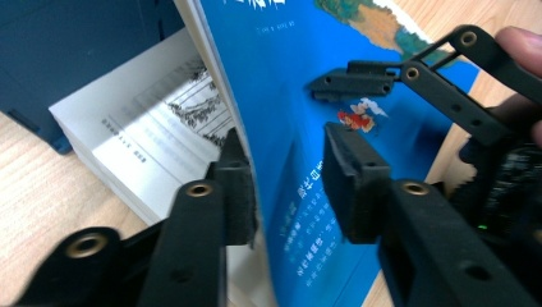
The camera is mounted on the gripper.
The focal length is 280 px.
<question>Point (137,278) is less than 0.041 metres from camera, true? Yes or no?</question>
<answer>No.</answer>
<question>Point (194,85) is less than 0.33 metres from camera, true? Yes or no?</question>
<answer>Yes.</answer>
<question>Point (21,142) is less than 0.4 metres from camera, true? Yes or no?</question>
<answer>Yes.</answer>
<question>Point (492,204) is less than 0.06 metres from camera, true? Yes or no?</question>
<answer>No.</answer>
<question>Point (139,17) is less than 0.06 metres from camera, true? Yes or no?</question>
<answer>No.</answer>
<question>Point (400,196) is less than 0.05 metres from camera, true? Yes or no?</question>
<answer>No.</answer>
